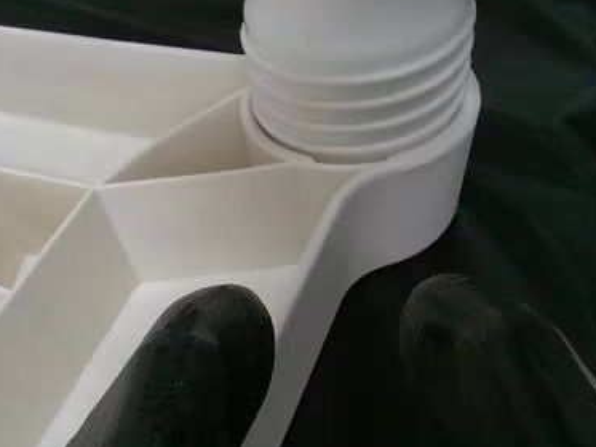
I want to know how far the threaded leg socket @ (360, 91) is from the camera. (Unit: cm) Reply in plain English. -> The camera sees the threaded leg socket @ (360, 91) at a depth of 14.3 cm.
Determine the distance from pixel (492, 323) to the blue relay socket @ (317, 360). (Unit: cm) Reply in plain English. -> I don't see a blue relay socket.
